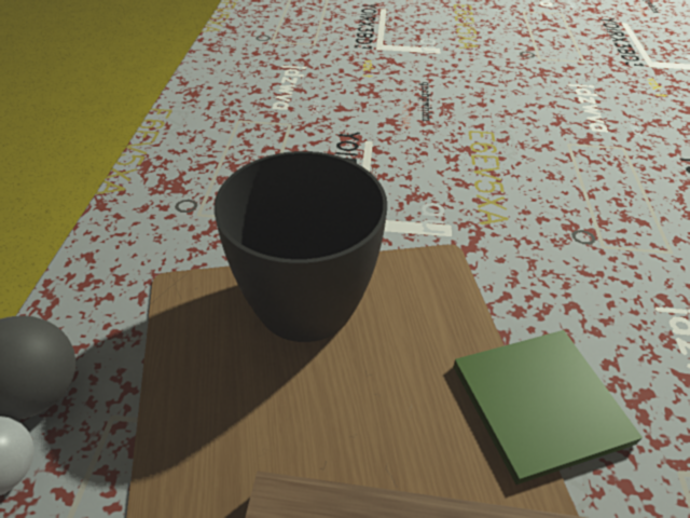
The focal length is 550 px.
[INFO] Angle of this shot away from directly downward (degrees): 44°
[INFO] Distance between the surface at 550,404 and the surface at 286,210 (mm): 204 millimetres
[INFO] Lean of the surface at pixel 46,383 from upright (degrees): 13°
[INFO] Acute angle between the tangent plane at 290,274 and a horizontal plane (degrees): 88°
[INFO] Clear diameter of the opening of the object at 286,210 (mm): 94 millimetres
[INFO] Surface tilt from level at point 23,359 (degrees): 39°
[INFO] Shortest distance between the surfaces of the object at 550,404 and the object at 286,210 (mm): 68 millimetres
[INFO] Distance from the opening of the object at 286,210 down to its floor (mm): 86 millimetres
